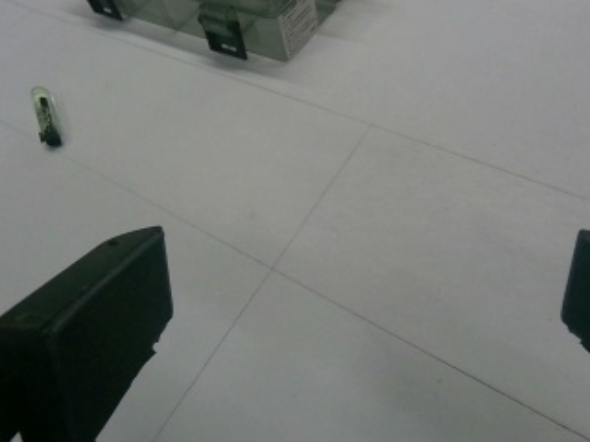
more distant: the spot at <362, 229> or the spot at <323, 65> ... spot at <323, 65>
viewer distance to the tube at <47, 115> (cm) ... 25.2
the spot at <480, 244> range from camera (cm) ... 16.5
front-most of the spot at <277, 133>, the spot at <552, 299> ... spot at <552, 299>
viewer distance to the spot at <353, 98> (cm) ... 22.2
